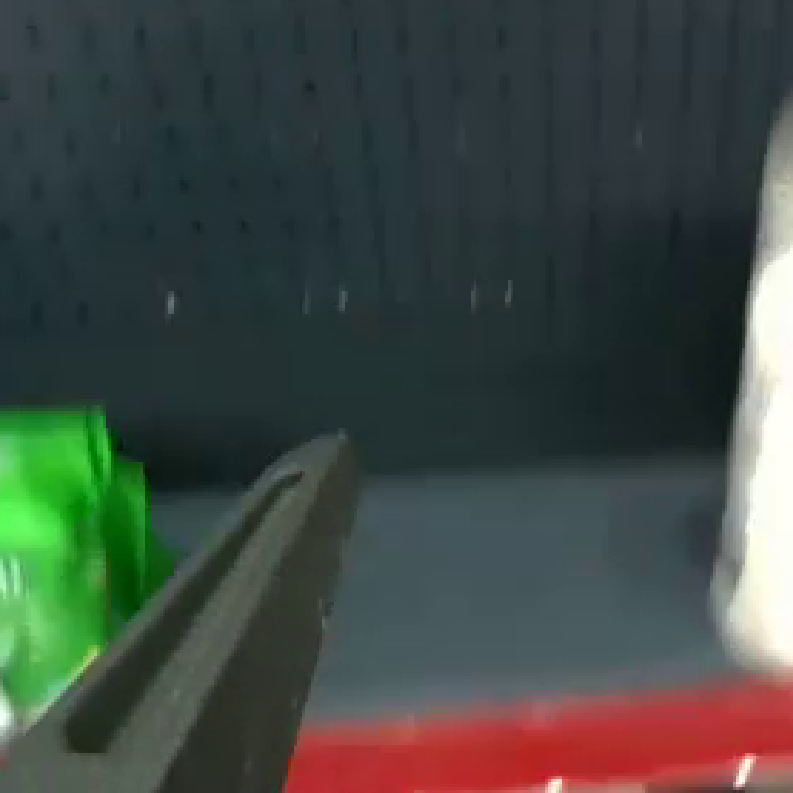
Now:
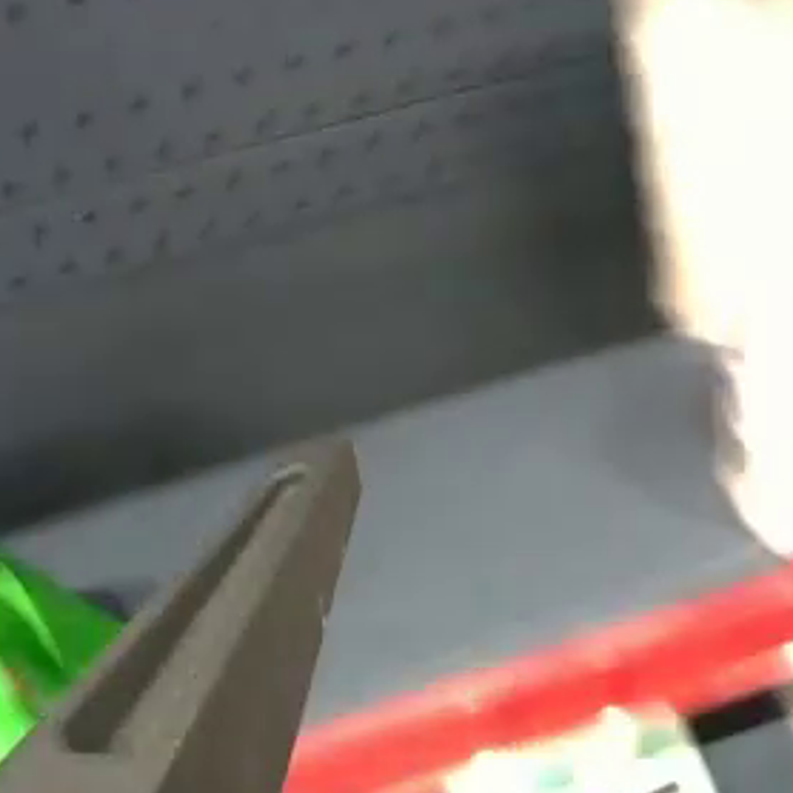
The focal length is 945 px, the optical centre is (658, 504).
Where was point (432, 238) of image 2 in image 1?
[540, 345]
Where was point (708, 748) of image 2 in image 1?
out of view
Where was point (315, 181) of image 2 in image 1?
[451, 278]
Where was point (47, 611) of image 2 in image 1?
[151, 531]
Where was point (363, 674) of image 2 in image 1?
[400, 679]
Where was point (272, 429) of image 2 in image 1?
[363, 463]
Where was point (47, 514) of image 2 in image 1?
hidden
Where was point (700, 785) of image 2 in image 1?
out of view
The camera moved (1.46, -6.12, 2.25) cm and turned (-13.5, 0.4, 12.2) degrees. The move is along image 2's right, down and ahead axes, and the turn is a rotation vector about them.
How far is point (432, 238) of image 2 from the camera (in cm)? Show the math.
Same point in image 1: (540, 345)
Lens distortion: small
Corrected for the turn = (540, 345) rotated by (13.5, -0.4, -12.2) degrees = (467, 136)
Shift in y = 136 - 238 = -102 px
Pixels from centre = 136 - 504 = -368 px
Depth = (focal length * move down - pixels from centre * move ahead) / shift = (945 * (-6.12) - (-368) * 2.25) / (-102) = (-5783.4 - (-828)) / (-102) = -4955.4 / (-102) = 48.6 cm
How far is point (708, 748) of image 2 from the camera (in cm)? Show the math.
Same point in image 1: out of view, so can't triangulate
Depth ≈ 72.8 cm
